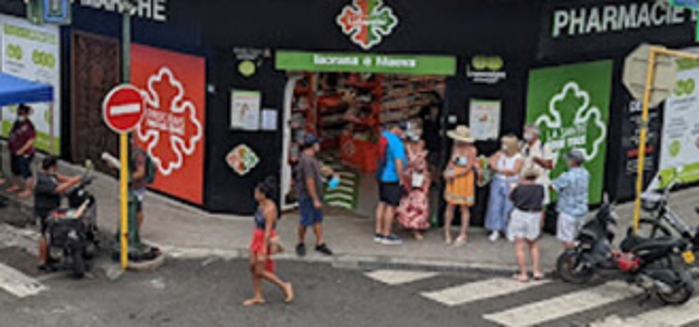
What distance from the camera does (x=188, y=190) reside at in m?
19.6

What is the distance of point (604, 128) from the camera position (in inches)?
787

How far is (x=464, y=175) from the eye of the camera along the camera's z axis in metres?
18.4

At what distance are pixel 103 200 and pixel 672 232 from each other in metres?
8.39

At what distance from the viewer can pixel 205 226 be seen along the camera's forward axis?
739 inches

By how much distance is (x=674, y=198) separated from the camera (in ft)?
69.5

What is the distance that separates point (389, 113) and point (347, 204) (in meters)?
1.68

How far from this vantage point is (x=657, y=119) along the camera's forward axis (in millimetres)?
20521

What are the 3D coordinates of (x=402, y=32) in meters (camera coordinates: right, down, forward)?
(0.72, -1.78, 17.97)

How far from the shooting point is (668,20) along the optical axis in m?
19.8

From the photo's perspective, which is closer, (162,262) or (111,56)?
(162,262)

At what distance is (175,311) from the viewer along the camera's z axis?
1539 centimetres

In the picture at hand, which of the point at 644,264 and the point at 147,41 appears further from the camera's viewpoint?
the point at 147,41

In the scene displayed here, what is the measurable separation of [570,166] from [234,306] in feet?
17.8

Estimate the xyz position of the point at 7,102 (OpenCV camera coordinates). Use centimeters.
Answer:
(-498, -88, 1895)

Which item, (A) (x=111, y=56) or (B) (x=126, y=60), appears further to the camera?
(A) (x=111, y=56)

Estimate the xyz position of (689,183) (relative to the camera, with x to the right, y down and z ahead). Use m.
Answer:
(5.45, 0.32, 21.61)

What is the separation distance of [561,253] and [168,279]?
16.7ft

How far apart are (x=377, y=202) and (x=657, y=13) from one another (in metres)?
4.97

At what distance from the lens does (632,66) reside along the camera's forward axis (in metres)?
17.6

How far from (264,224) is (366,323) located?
5.33 feet
